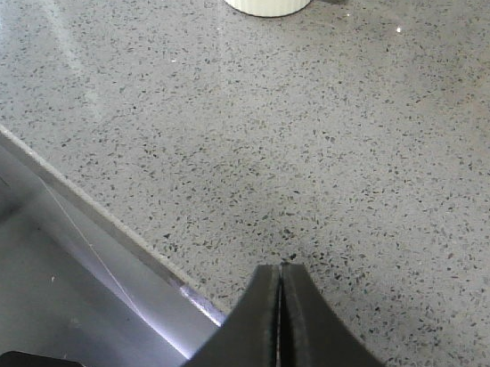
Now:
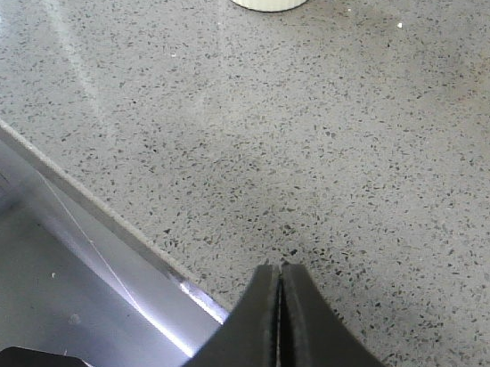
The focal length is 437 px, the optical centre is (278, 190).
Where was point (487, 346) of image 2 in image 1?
[486, 350]
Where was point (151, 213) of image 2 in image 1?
[150, 218]
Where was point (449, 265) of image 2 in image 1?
[448, 268]
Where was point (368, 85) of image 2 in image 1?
[367, 90]
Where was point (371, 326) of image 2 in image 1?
[371, 330]
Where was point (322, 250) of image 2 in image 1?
[321, 255]
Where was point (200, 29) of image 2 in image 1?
[200, 35]
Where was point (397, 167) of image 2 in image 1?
[396, 171]
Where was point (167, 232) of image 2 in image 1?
[166, 236]
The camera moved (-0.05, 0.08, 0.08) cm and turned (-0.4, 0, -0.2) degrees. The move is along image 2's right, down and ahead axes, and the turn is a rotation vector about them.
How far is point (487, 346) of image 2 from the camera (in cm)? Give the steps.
Match in image 1: (486, 350)
Lens distortion: small
With the camera's turn undone = (486, 350) rotated by (0.4, 0, 0.2) degrees = (485, 347)
Disparity in x = 485 − 487 = -2 px, too small to triangulate
Estimated depth ≈ 20.4 cm
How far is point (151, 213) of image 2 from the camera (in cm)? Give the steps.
Match in image 1: (150, 218)
Lens distortion: small
With the camera's turn undone = (150, 218) rotated by (0.4, 0, 0.2) degrees = (150, 214)
Disparity in x = 150 − 151 = -1 px, too small to triangulate
Estimated depth ≈ 23.0 cm
